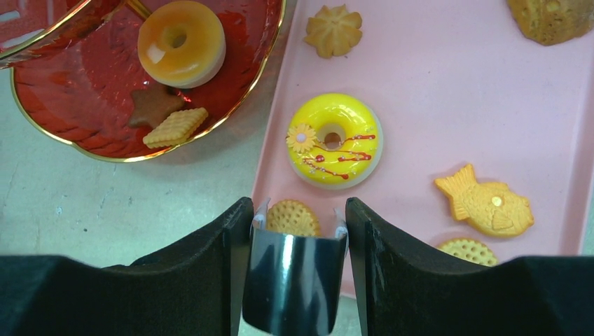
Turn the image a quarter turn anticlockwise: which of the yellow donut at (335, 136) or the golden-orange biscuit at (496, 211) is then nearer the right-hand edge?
The golden-orange biscuit
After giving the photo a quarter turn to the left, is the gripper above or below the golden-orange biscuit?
Below
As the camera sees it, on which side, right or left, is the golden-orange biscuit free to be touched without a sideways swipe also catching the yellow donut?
Right
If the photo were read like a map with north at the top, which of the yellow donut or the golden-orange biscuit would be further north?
The yellow donut
